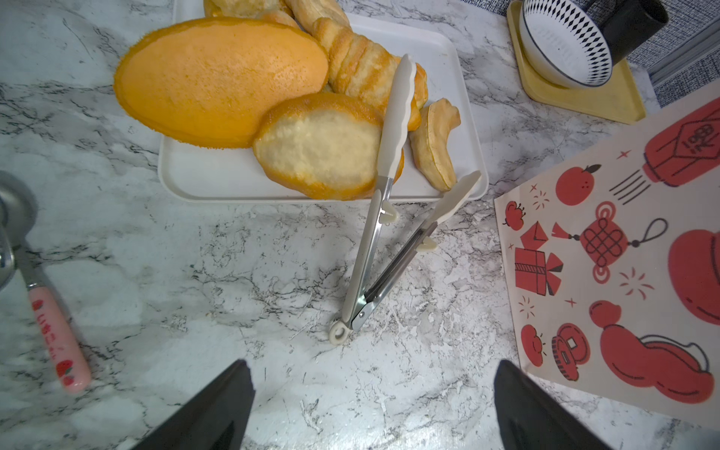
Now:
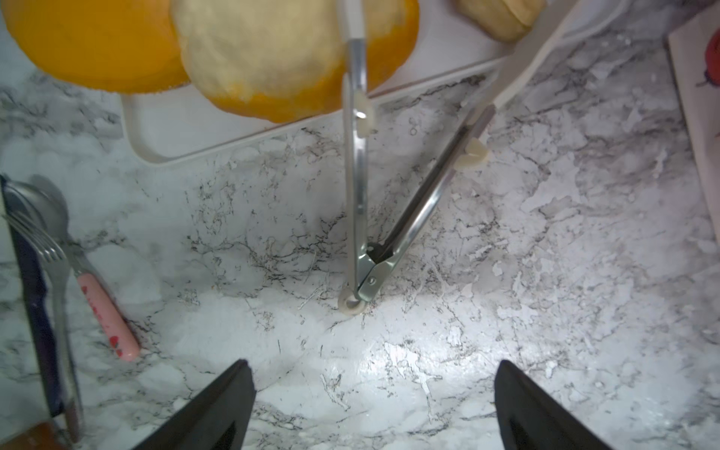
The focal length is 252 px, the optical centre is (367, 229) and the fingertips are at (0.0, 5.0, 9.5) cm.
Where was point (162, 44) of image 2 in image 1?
[240, 126]
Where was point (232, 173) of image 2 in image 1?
[250, 220]
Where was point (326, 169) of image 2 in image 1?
[328, 234]
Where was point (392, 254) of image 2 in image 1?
[374, 299]
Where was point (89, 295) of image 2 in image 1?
[43, 311]
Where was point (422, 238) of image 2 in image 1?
[389, 292]
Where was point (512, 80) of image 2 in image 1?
[447, 211]
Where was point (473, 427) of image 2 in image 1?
[412, 438]
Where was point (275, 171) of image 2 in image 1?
[288, 227]
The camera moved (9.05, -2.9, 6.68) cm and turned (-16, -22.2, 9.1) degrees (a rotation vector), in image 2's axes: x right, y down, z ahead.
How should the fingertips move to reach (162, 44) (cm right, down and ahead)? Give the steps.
Same point in image 1: (240, 126)
Lens distortion: small
With the camera's turn undone = (240, 126) rotated by (16, 22.2, -9.1) degrees = (317, 67)
Parallax in x = 317 − 162 = 155 px
Pixels from centre = 317 − 367 = -50 px
Depth = (focal length × move right − pixels from centre × move ahead) / parallax = (252 × 9.05 − (-50) × 6.68) / 155 = (2280.6 − (-334)) / 155 = 2614.6 / 155 = 16.9 cm
Right of the camera ≈ -13.9 cm
Down from the camera ≈ -11.7 cm
Offset = (right, down, depth) − fingertips = (-13.9, -11.7, 16.9) − (0.0, 5.0, 9.5) = (-13.9, -16.7, 7.4) cm
Would the fingertips close on that exact spot? no
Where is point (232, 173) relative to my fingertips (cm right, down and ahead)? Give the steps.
Same point in image 1: (250, 220)
Lens distortion: small
With the camera's turn undone = (250, 220) rotated by (16, 22.2, -9.1) degrees = (348, 161)
Parallax in x = 348 − 232 = 116 px
Pixels from centre = 348 − 367 = -19 px
Depth = (focal length × move right − pixels from centre × move ahead) / parallax = (252 × 9.05 − (-19) × 6.68) / 116 = (2280.6 − (-126.92)) / 116 = 2407.52 / 116 = 20.8 cm
Right of the camera ≈ -11.3 cm
Down from the camera ≈ -4.4 cm
Offset = (right, down, depth) − fingertips = (-11.3, -4.4, 20.8) − (0.0, 5.0, 9.5) = (-11.3, -9.4, 11.3) cm
Would the fingertips close on that exact spot? no
